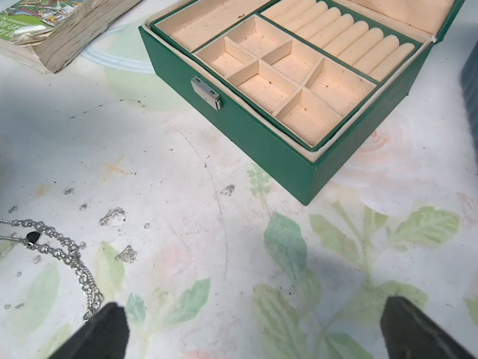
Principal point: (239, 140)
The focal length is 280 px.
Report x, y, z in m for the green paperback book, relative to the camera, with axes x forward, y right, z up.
0.345, -0.246, 0.141
